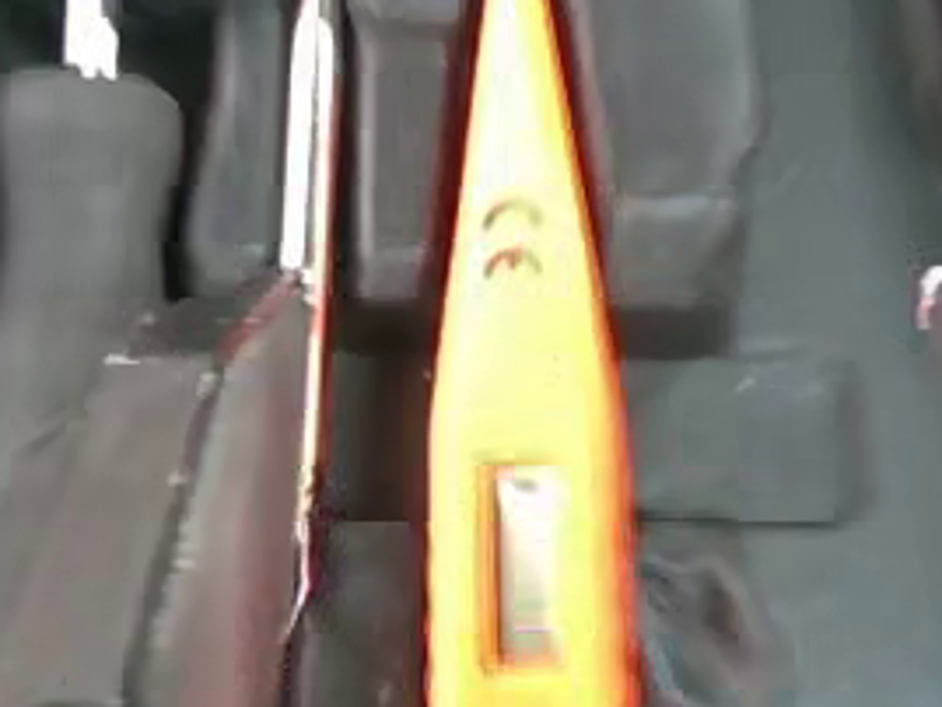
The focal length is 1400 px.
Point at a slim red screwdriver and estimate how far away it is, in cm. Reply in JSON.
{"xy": [516, 558], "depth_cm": 12.2}
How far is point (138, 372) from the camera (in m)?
0.092
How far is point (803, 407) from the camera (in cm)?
15.1
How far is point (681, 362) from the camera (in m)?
0.150
